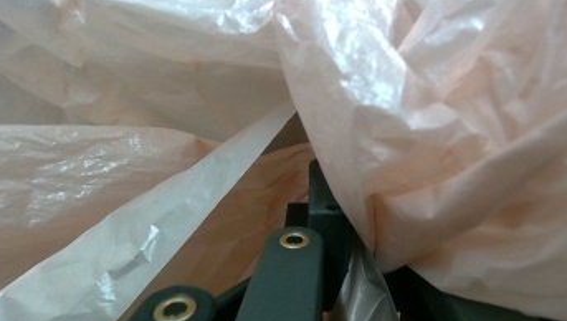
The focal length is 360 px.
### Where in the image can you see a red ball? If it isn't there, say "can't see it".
can't see it

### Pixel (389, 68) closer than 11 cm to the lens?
yes

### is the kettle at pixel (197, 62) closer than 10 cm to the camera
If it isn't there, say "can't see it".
can't see it

